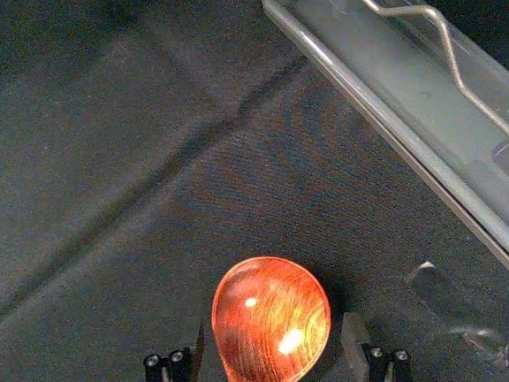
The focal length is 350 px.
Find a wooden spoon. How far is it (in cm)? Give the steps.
Pixel: (270, 321)
Opposite edges: (215, 340), (329, 310)
Size in pixels = √((329 - 215)² + (340 - 310)²) = 118 px
Real size ≈ 6.2 cm
Depth = focal length · real size / size in pixels = 350 · 6.2 / 118 = 18.4 cm
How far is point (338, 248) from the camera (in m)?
0.201
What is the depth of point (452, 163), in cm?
19.1
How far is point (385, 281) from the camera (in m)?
0.194
